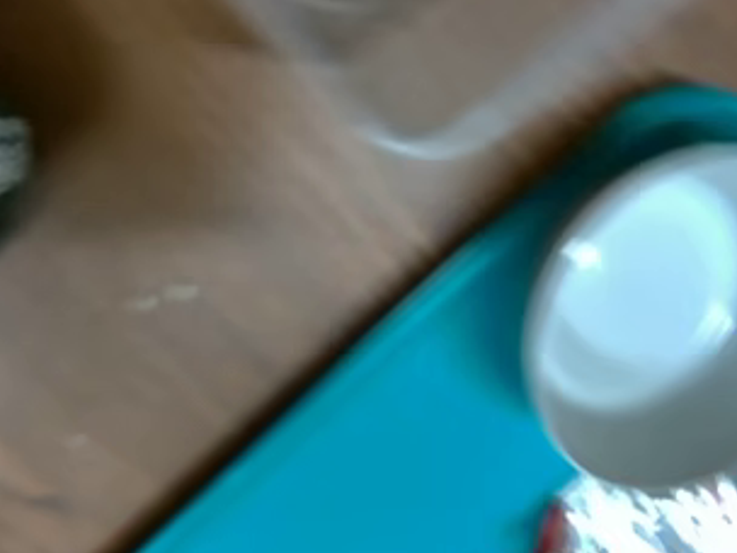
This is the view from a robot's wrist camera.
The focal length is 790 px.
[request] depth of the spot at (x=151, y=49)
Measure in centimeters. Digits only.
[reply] 24.0
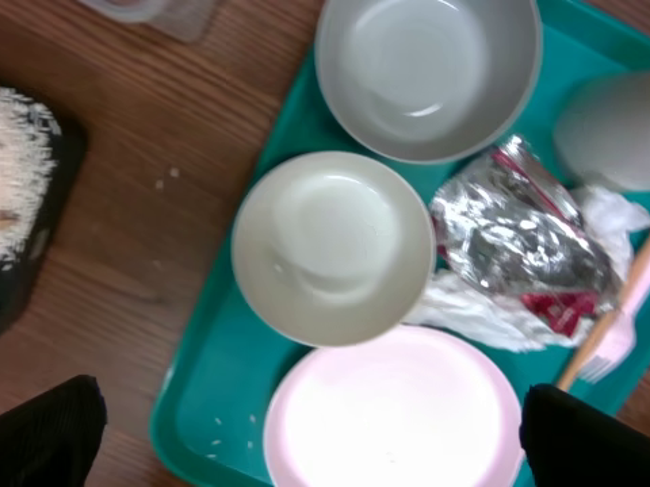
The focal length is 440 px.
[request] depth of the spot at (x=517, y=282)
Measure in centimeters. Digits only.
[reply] 27.7
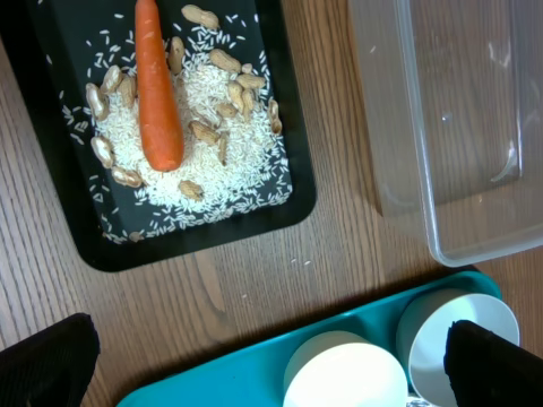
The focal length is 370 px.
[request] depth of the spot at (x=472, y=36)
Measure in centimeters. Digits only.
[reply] 33.8
